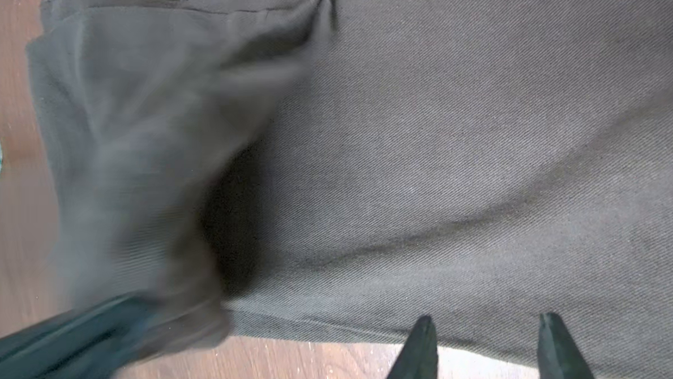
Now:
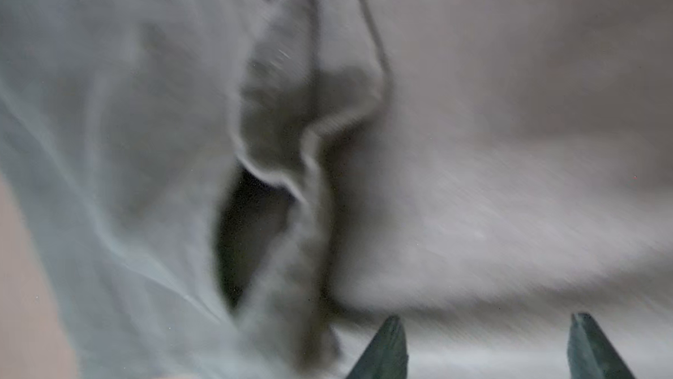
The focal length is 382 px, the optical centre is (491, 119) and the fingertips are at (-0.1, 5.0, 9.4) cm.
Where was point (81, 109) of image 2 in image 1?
[133, 93]
